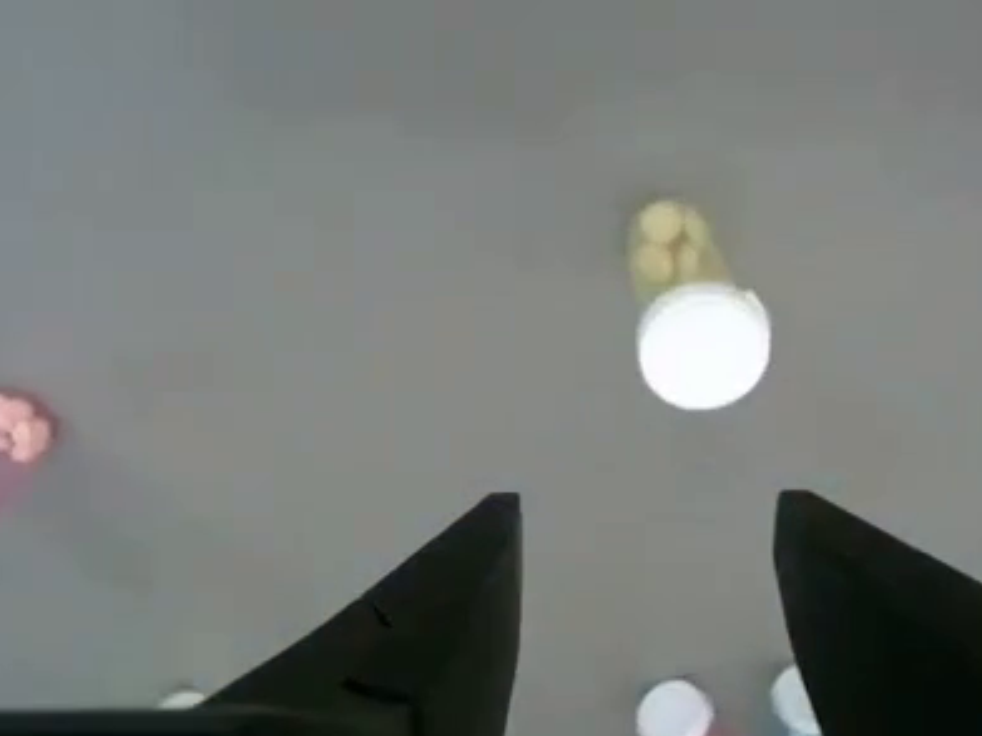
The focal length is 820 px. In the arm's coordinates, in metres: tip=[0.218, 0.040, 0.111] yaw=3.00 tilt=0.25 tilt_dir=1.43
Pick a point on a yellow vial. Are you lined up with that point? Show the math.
Yellow vial: at (696, 327)
Where the gripper would land: (645, 312)
Offset right in the image: about 0.009 m
Offset up in the image: about -0.002 m
Image right, in the arm's axes = (cos(yaw), sin(yaw)) = (cos(3.00), sin(3.00)) = (-0.990, 0.141)
Image up, in the arm's axes = (-sin(yaw), cos(yaw)) = (-0.141, -0.990)
Move = offset right * image right + offset up * image up = 0.009 * (-0.990, 0.141) + (-0.002) * (-0.141, -0.990) = (-0.009, 0.003) m
Goal = tip + move = (0.218, 0.040) + (-0.009, 0.003) = (0.209, 0.043) m
Length of the move = sqrt((-0.009)^2 + 0.003^2) = 0.009 m
Lined up (within 0.02 m)? 0.009 < 0.02, so yes
